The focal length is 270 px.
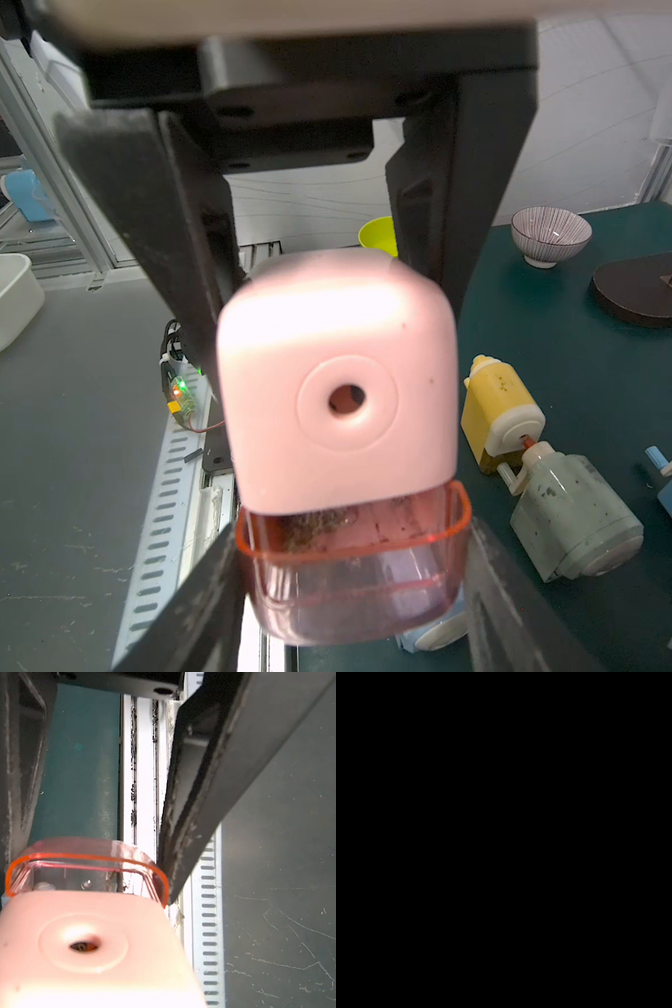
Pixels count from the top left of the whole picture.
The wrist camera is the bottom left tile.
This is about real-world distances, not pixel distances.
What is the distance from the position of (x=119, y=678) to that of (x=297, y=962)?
0.407m

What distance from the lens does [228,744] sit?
2.86 inches

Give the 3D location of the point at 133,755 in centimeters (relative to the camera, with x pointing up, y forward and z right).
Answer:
(10.8, 37.9, -4.9)

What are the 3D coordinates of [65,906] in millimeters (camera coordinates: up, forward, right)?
(-16, 65, -26)

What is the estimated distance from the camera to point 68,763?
34.7 centimetres

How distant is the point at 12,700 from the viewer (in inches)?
2.35

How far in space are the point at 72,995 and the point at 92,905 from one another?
0.072 feet

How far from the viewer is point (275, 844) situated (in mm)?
423

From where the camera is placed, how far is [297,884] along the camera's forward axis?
425 millimetres

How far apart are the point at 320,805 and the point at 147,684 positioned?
1.318 feet

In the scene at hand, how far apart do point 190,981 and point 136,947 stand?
0.013 meters

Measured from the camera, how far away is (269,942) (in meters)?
0.403

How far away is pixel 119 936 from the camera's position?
0.063 meters

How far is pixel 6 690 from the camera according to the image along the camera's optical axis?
5.7 cm

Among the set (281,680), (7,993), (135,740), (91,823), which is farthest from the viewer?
(135,740)

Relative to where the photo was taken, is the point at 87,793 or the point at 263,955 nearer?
the point at 87,793

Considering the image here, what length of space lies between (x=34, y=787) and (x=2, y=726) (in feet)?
0.114

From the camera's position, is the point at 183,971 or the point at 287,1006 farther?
the point at 287,1006

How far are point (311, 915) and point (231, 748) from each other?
1.314ft

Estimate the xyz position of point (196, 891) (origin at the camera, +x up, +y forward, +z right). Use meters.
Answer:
(-0.061, 0.380, 0.030)

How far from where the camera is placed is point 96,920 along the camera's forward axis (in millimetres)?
65

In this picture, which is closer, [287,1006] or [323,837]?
[287,1006]

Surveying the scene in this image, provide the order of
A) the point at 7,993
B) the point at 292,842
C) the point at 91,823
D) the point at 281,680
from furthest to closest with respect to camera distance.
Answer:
the point at 292,842 → the point at 91,823 → the point at 281,680 → the point at 7,993
